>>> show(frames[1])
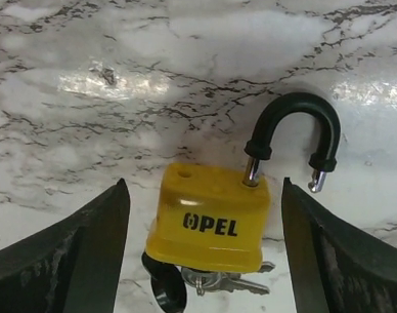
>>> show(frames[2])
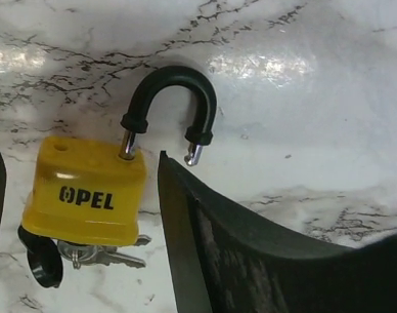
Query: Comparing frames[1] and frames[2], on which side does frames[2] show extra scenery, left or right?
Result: right
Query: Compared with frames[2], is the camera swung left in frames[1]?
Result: yes
